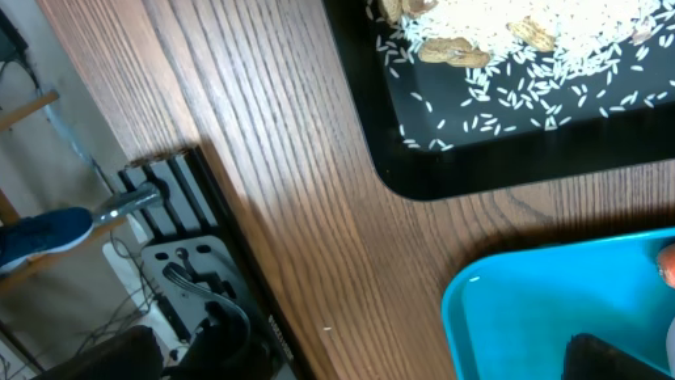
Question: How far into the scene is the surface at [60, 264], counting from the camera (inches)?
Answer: approx. 68.2 inches

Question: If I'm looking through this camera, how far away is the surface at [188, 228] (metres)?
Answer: approx. 0.292 metres

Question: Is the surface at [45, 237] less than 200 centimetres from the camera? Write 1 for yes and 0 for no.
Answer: 1

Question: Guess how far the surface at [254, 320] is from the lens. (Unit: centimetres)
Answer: approx. 30.6 centimetres

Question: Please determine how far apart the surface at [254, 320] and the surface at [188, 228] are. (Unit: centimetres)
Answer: approx. 8.0 centimetres

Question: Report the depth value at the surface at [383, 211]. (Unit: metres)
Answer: approx. 0.272 metres

